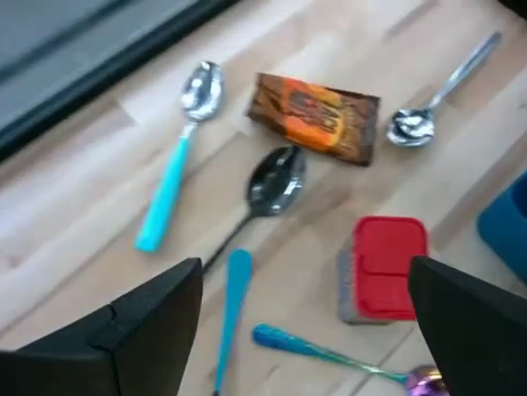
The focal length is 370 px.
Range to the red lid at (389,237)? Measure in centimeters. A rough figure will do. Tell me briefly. The depth of the red lid at (389,237) is 24 cm.
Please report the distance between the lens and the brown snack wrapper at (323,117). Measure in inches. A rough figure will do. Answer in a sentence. The distance between the lens and the brown snack wrapper at (323,117) is 14 in.
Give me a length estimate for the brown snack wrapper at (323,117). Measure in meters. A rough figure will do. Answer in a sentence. Physically, the brown snack wrapper at (323,117) is about 0.12 m in length.
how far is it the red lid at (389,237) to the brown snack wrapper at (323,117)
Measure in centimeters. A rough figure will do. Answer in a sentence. The actual distance between the red lid at (389,237) and the brown snack wrapper at (323,117) is close to 15 cm.
